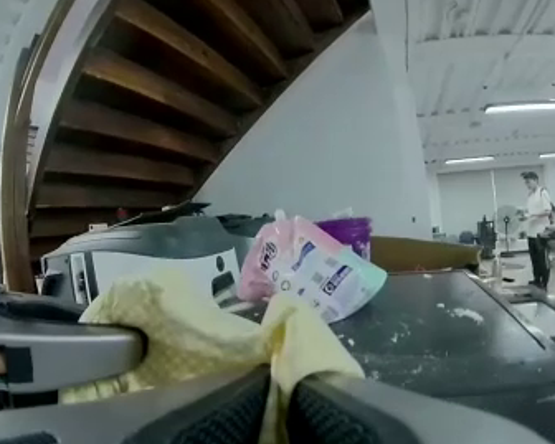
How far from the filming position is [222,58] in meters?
1.30

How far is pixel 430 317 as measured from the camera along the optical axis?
322mm

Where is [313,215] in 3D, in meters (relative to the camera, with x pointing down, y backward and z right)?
(-0.046, -1.653, 0.238)

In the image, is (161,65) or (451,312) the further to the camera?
(161,65)

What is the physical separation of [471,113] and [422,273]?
3.80 m

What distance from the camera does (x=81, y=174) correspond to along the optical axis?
3.886 feet

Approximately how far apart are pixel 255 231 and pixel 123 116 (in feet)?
3.17

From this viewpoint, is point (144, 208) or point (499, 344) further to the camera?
point (144, 208)

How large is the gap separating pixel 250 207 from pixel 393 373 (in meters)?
1.67

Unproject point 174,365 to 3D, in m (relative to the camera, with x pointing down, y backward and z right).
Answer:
(0.079, -0.119, -0.058)

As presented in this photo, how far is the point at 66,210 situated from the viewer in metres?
1.40

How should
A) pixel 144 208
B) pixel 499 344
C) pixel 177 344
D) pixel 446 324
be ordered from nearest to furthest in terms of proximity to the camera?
pixel 177 344 → pixel 499 344 → pixel 446 324 → pixel 144 208

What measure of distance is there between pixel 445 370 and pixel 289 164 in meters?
1.60

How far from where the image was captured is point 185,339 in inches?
4.76

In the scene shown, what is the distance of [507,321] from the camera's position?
25.0 centimetres

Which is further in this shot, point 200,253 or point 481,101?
point 481,101

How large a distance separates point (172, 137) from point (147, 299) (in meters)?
1.63

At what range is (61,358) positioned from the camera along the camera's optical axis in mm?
79

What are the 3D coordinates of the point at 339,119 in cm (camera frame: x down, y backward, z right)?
(-68.1, -157.1, 40.4)

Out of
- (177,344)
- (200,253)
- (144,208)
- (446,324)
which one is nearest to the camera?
(177,344)

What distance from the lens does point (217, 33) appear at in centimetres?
113.7

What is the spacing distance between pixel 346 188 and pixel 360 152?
254mm

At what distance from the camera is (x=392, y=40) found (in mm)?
1528
